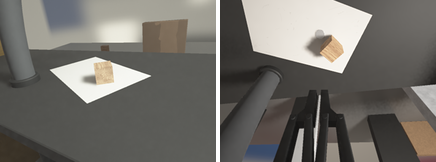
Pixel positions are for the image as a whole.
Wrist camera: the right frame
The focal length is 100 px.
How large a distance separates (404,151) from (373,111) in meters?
0.81

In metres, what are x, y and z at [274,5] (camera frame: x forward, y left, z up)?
(0.231, 0.133, 0.189)

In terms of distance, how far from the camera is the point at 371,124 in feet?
7.34

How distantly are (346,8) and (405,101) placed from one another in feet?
7.87

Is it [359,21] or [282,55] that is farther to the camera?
[282,55]

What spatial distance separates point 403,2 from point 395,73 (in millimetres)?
233

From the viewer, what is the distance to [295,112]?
1612 millimetres

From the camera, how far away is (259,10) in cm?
23.9

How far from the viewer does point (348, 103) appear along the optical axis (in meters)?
2.07

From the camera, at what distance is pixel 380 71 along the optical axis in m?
0.37

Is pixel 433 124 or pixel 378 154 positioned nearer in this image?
pixel 433 124

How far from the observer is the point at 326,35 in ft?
0.92

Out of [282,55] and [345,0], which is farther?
[282,55]

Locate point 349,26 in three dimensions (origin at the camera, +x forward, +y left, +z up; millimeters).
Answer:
(263, -59, 152)

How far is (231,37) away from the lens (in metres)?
0.29

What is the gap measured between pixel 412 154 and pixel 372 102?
1050 millimetres

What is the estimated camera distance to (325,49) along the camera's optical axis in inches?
10.23
